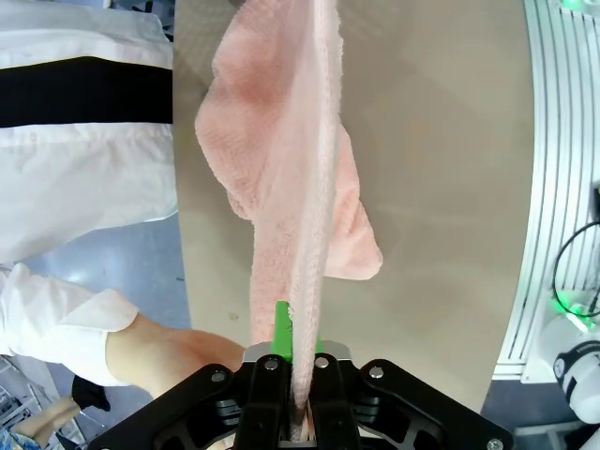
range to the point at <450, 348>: 521 mm.
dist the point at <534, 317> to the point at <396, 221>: 423 mm.
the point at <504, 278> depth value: 470 mm.
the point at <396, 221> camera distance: 501 mm.
